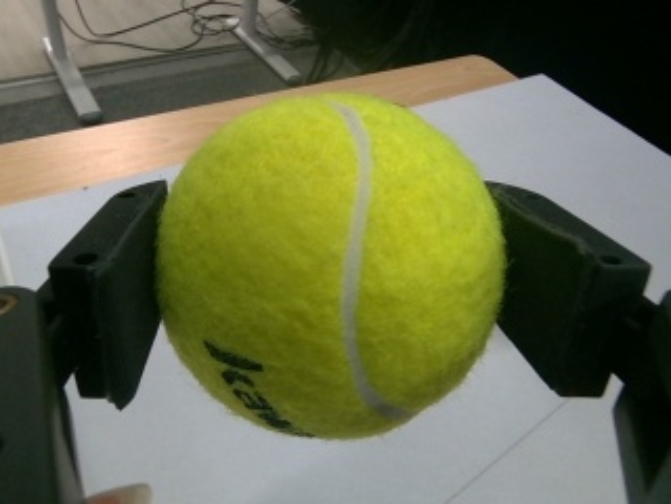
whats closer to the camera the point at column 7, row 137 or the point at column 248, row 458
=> The point at column 248, row 458.
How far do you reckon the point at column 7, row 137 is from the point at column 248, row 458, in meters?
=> Around 1.48 m.
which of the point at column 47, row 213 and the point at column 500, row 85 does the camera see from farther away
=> The point at column 500, row 85.
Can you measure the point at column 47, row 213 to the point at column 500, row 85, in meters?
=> Around 0.58 m.
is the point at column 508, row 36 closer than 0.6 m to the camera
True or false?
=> False.
